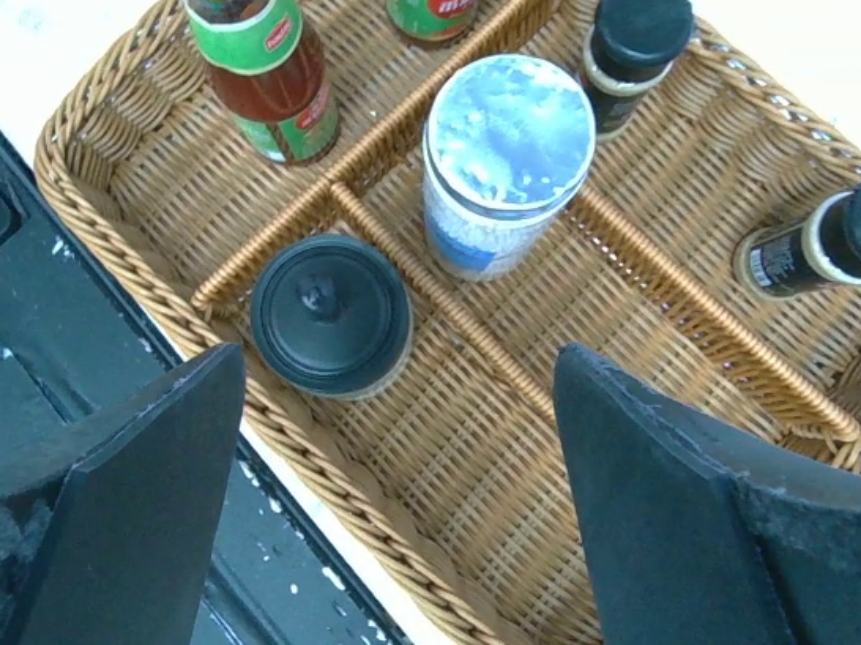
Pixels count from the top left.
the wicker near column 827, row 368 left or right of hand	right
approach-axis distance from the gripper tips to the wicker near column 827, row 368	11.0 centimeters
